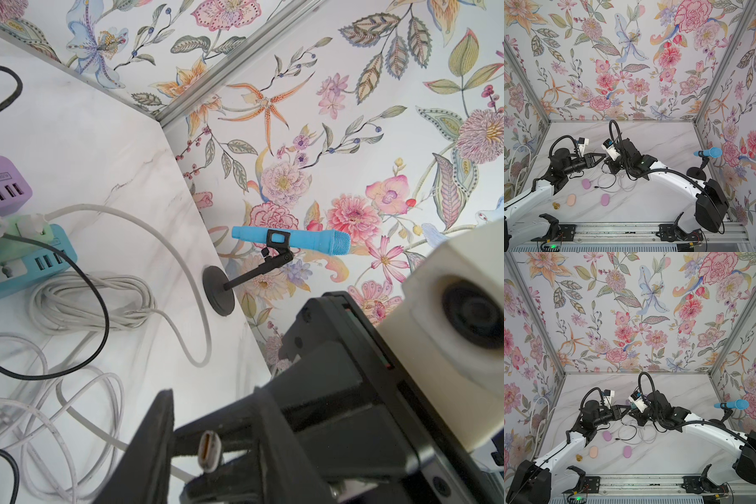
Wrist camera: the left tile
[INFO] tool tip to the plug at (210,451) (centimetres): 1.4
